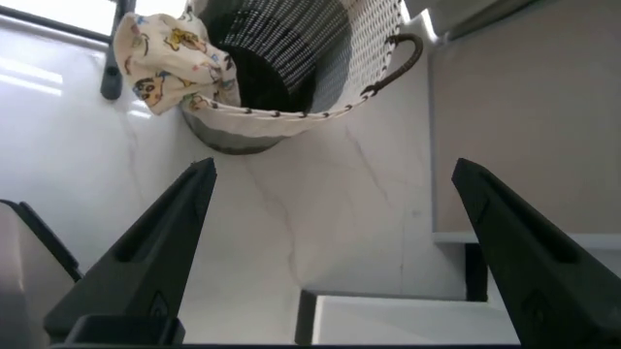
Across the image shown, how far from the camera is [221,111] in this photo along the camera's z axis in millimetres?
429

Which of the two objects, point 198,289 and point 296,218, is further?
point 296,218

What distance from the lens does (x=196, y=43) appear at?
386 mm

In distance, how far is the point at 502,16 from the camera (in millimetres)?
1194

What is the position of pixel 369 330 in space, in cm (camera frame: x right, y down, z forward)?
(12.4, 33.0, 66.4)

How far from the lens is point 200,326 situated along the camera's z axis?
759 millimetres

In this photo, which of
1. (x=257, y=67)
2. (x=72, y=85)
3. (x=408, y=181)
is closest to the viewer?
(x=72, y=85)

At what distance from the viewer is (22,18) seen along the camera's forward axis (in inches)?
24.99

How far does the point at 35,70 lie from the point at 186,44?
0.505 metres

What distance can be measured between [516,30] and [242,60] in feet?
3.184

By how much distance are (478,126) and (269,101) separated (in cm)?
77.8

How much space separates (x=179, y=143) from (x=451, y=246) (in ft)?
3.535

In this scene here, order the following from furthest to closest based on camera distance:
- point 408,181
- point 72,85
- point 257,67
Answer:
point 408,181, point 257,67, point 72,85

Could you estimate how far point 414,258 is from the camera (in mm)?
1152

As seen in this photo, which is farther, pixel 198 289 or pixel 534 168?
pixel 534 168

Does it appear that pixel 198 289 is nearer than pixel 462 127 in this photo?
Yes

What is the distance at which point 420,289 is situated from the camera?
1.152m

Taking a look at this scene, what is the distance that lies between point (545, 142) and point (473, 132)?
228mm

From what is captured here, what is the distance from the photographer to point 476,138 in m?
1.150

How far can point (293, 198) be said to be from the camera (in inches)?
36.55

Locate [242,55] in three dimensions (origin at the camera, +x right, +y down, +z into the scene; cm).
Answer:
(-18.9, -32.9, 86.7)

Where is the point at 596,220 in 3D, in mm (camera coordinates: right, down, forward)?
(804, 130, 877)

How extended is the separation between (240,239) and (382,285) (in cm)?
52.9
